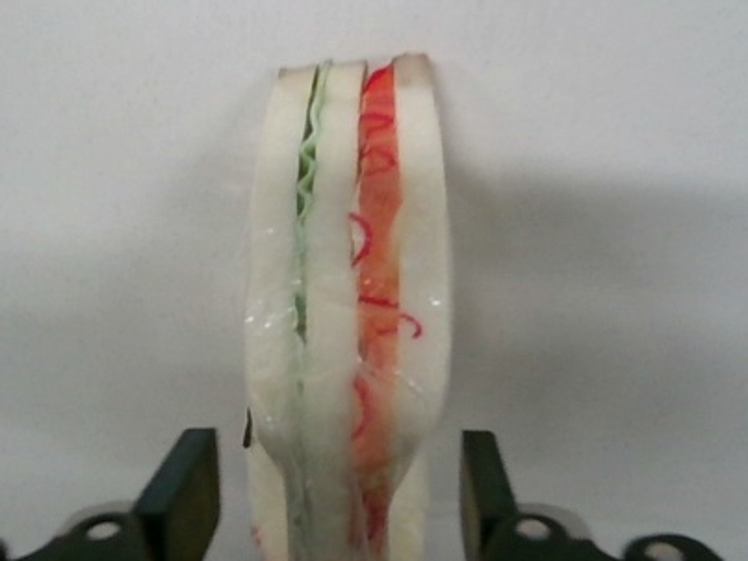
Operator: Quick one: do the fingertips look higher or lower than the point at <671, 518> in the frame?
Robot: Higher
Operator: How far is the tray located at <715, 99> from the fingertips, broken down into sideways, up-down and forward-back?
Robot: Right by 111 millimeters, up by 82 millimeters, forward by 72 millimeters
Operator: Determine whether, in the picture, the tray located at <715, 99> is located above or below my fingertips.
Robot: Above
